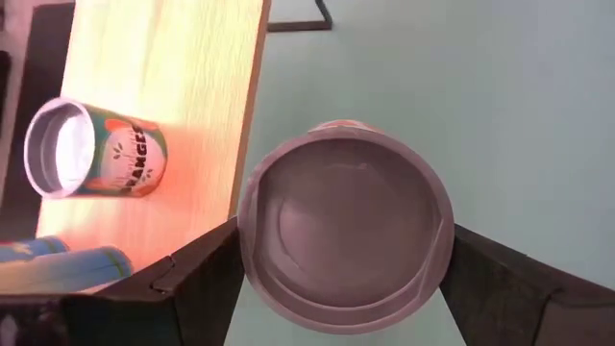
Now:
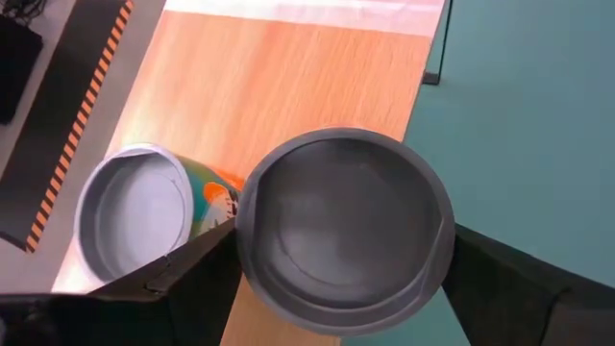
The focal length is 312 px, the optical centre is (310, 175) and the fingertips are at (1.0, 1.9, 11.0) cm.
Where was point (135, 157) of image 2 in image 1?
[59, 110]
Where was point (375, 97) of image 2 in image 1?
[232, 42]
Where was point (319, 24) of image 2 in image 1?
out of view
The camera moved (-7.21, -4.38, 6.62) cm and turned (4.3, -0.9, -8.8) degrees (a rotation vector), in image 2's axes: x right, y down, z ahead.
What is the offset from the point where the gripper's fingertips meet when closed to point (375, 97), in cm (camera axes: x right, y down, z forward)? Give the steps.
Match in image 1: (232, 42)
Lens distortion: small
Corrected for the turn = (232, 42) rotated by (-4.3, 0.9, 8.8) degrees = (258, 60)
Parallax in x = 258 - 375 = -117 px
Pixels from centre = 258 - 310 = -52 px
Depth = (focal length * move right - pixels from centre * move ahead) / parallax = (312 * (-7.21) - (-52) * 6.62) / (-117) = (-2249.52 - (-344.24)) / (-117) = -1905.28 / (-117) = 16.3 cm
Right of the camera = (x - centre x) * depth / focal length = (375 - 310) * 16.3 / 312 = 3.4 cm
Down from the camera = (y - centre y) * depth / focal length = (97 - 175) * 16.3 / 312 = -4.1 cm
Offset = (right, down, depth) - fingertips = (3.4, -4.1, 16.3) - (1.0, 1.9, 11.0) = (2.4, -6.0, 5.3) cm
Between the fingers? no
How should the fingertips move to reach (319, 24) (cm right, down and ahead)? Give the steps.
Match in image 1: out of view, so can't triangulate
Depth ~ 18.0 cm
Right of the camera = (x - centre x) * depth / focal length = (319 - 310) * 18.0 / 312 = 0.5 cm
Down from the camera = (y - centre y) * depth / focal length = (24 - 175) * 18.0 / 312 = -8.7 cm
Offset = (right, down, depth) - fingertips = (0.5, -8.7, 18.0) - (1.0, 1.9, 11.0) = (-0.5, -10.6, 7.0) cm
Between the fingers? no
